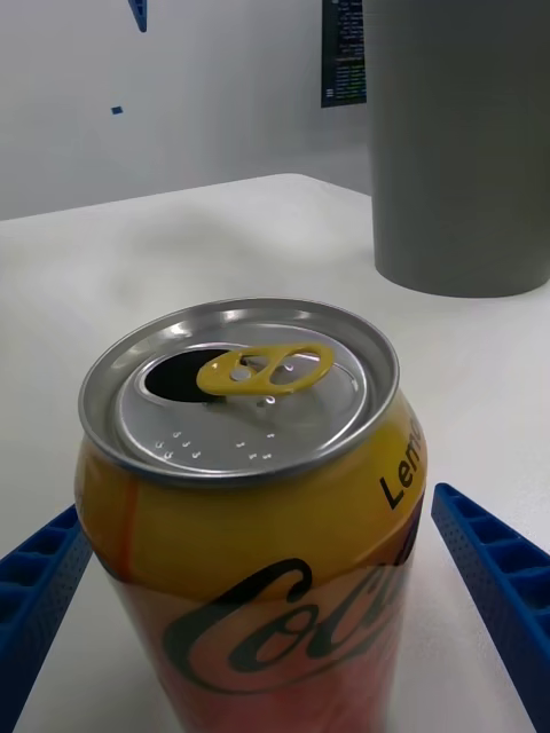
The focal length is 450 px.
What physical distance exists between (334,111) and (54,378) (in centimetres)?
152.5

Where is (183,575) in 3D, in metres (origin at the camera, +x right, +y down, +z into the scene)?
(-0.012, 0.029, 0.063)

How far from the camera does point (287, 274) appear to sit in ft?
1.498

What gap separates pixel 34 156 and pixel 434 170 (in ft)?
4.430

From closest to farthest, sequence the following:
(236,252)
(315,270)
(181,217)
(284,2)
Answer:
(315,270)
(236,252)
(181,217)
(284,2)

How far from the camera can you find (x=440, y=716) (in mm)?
135

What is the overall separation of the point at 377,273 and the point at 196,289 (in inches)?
6.96

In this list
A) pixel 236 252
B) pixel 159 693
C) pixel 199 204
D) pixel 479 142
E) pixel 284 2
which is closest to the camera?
pixel 159 693

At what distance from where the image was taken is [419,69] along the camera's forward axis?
0.304 metres

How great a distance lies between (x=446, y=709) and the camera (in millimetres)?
136

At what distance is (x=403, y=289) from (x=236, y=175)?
1281mm

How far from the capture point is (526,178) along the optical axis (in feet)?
1.026

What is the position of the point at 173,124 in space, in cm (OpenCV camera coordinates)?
(-29.9, -76.1, 138.1)

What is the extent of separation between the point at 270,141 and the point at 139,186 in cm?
46.0

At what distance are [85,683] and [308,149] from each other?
1.658m

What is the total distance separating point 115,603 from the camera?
171 mm

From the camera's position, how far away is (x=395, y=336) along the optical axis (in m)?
0.334

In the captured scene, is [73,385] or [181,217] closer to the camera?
[73,385]

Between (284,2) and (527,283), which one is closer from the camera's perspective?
(527,283)

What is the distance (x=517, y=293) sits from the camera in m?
0.372

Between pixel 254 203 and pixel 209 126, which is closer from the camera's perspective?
pixel 254 203

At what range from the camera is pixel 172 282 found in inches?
18.05

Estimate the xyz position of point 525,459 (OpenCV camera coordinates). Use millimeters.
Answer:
(126, 44, 221)
